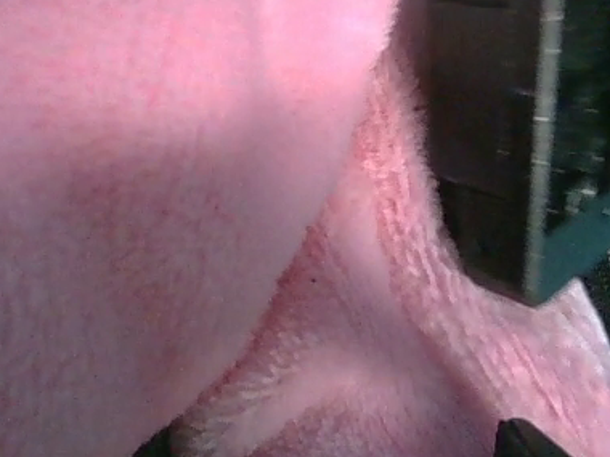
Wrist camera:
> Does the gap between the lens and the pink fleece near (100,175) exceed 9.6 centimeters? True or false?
False
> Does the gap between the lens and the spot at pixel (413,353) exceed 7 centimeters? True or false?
True
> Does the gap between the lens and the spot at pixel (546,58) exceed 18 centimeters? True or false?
False
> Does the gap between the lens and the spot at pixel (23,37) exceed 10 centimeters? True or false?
False
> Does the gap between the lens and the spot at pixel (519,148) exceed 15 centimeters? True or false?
False
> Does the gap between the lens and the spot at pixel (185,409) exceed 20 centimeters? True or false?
False
